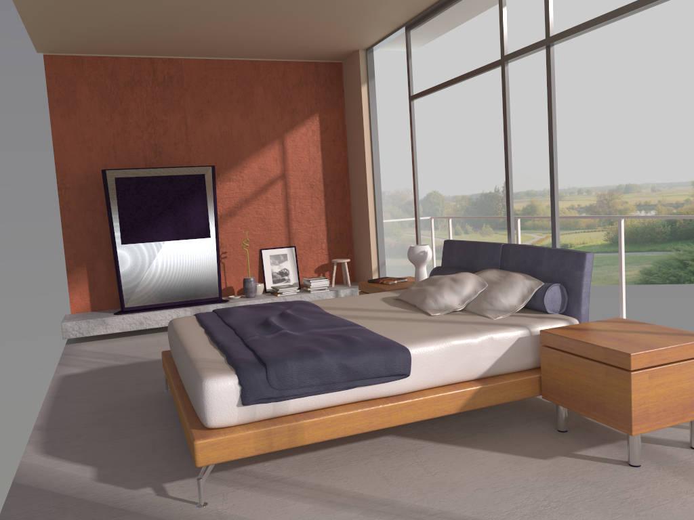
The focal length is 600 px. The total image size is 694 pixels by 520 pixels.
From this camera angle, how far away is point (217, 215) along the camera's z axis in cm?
695

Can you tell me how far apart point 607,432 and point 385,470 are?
1.26 m

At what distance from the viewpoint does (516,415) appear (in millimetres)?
3590

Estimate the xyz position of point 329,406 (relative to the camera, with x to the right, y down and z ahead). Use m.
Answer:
(-0.09, 0.73, 3.00)

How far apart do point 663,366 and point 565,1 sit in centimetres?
2238

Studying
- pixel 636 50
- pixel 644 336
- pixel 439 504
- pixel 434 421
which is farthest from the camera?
pixel 636 50

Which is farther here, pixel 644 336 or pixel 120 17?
pixel 120 17

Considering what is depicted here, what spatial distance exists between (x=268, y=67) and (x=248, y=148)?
3.42 ft

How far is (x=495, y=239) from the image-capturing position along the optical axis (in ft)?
77.2

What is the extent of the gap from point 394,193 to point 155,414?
21.2 m

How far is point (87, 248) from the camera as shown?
683 centimetres

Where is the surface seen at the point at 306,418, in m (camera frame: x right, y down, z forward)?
(-0.19, 0.76, 2.88)

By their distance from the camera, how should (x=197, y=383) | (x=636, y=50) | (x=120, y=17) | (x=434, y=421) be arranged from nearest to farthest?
(x=197, y=383)
(x=434, y=421)
(x=120, y=17)
(x=636, y=50)

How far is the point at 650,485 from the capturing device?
266 cm

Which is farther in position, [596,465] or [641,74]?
[641,74]

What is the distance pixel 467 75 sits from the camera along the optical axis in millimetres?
5402

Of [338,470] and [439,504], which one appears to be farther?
[338,470]

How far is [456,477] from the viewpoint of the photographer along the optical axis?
112 inches

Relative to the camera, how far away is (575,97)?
2205 cm

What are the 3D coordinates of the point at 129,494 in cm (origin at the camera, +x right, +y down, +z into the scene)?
(-104, 113, 288)

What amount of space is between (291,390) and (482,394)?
1.06 metres

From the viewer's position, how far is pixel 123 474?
3113mm

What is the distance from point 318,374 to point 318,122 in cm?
534
